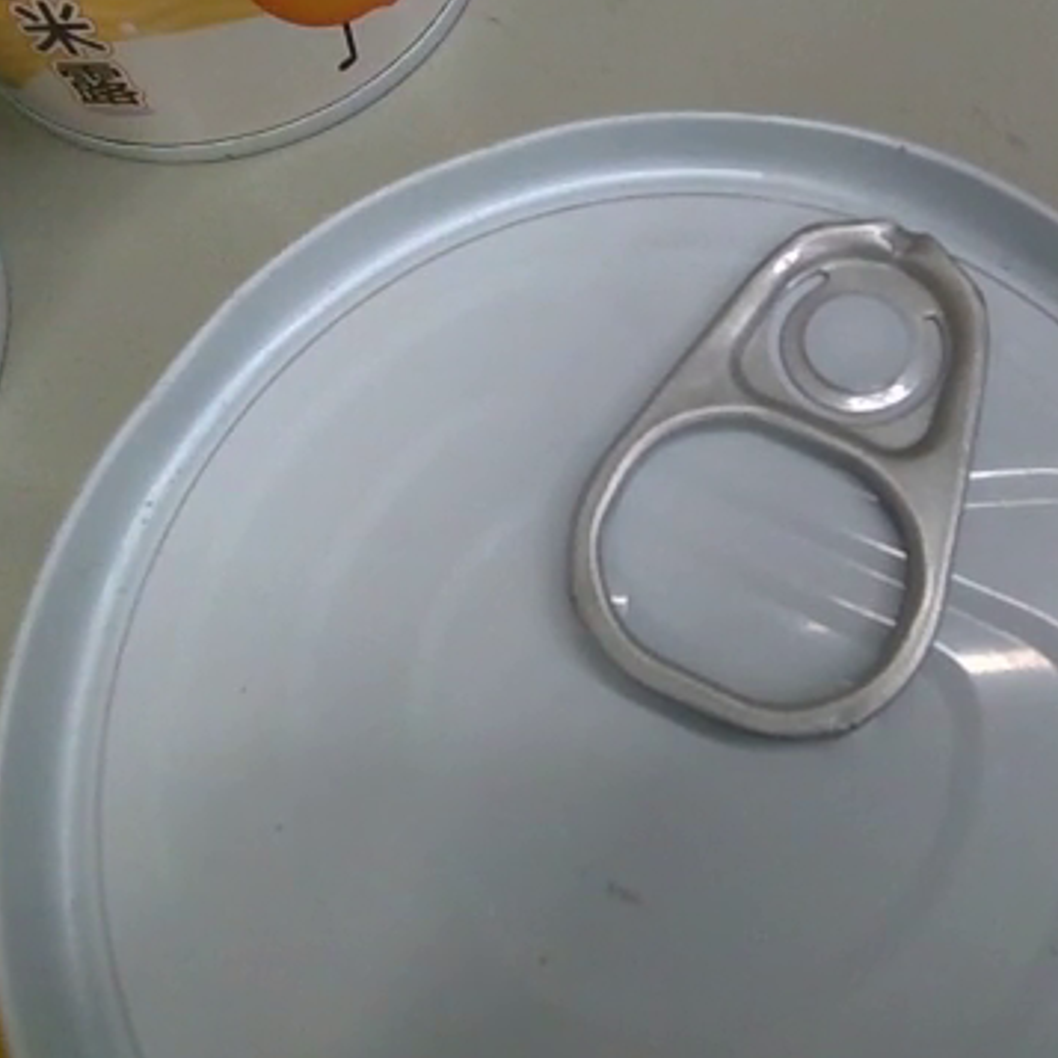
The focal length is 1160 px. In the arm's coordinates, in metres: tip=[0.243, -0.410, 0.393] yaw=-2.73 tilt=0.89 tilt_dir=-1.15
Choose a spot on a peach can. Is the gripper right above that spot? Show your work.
Peach can: pixel (703, 644)
Spot straight below the gripper: (704, 797)
Error right in the image ≈ 0.000 m
Error up in the image ≈ 0.005 m
Image right, in the arm's axes = (cos(yaw), sin(yaw)) = (cos(-2.73), sin(-2.73)) = (-0.916, -0.400)
Image up, in the arm's axes = (-sin(yaw), cos(yaw)) = (0.400, -0.916)
Move = error right × image right + error up × image up = 0.000 × (-0.916, -0.400) + 0.005 × (0.400, -0.916) = (0.002, -0.005) m
Goal = tip + move = (0.243, -0.410) + (0.002, -0.005) = (0.245, -0.415) m
Length of the move = √(0.002² + (-0.005)²) = 0.005 m
Lined up (within 0.02 m)? 0.005 < 0.02, so yes
